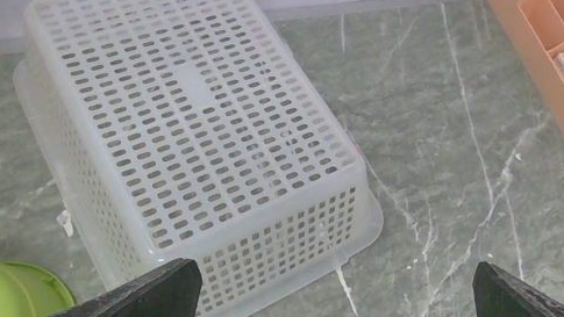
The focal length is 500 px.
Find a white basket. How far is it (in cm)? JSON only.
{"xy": [202, 156], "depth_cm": 40.1}
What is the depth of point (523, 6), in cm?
65.5
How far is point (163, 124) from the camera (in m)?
0.406
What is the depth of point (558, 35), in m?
0.636
